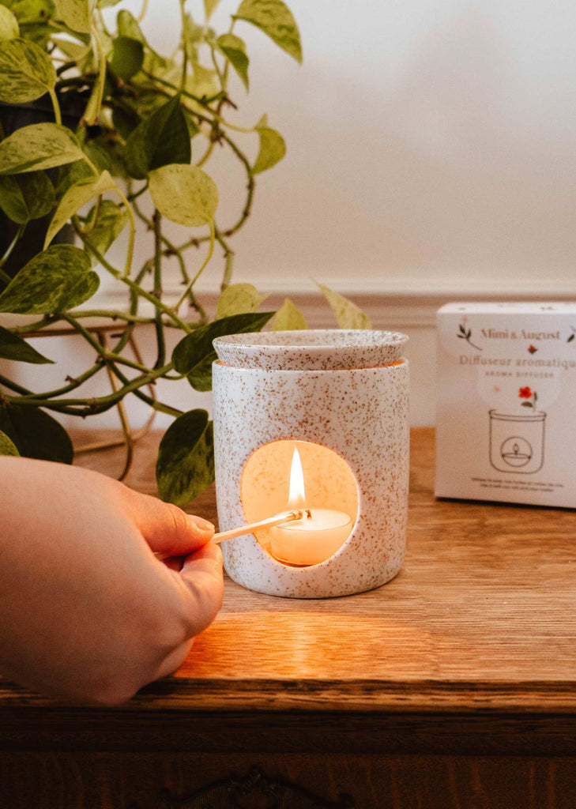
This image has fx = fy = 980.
### What's the camera depth reading for the wooden matchstick in inches?
around 17.5 inches

### Camera distance of pixel (185, 207) in inches?
around 19.3 inches

### how far past the diffuser lid at (310, 349) is pixel (529, 320), depth-wise
Use inches.
around 4.6 inches

### Estimate the depth separation of pixel (449, 273) relative to the plant stem at (159, 291). Use inches.
around 7.9 inches

### What's the distance to pixel (27, 412) from the camera position in inches?
around 20.1 inches

